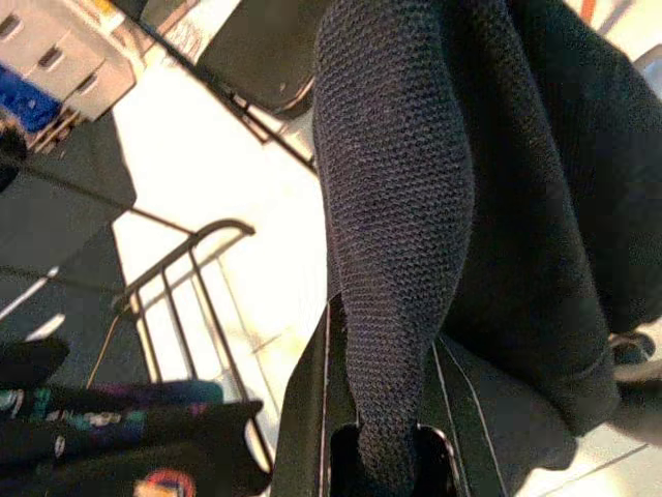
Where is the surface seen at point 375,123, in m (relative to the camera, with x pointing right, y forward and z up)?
(0.006, 0.061, 0.018)

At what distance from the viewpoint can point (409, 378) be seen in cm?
6.3

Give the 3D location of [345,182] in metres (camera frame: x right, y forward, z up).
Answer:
(0.002, 0.065, 0.010)

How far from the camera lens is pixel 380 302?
0.063 metres

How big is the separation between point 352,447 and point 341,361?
14 millimetres

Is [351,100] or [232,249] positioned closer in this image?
[351,100]

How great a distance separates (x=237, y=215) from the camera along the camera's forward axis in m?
1.093

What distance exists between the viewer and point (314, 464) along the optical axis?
5.6 cm

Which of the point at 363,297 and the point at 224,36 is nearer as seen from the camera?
the point at 363,297

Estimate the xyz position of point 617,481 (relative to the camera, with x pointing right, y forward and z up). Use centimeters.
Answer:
(46.9, 68.6, -38.7)

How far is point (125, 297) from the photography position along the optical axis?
40.12 inches

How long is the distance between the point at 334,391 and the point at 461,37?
2.55 inches

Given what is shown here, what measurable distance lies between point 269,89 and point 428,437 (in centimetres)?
83.3

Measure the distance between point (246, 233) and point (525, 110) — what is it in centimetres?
101.9

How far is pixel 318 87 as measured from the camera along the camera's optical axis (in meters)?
0.068

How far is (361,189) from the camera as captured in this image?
0.064 meters

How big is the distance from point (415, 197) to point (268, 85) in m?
0.829

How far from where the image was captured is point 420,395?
0.211 ft

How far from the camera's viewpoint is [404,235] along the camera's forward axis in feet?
0.200

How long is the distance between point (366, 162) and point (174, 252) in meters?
1.019

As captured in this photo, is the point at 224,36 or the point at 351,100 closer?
the point at 351,100
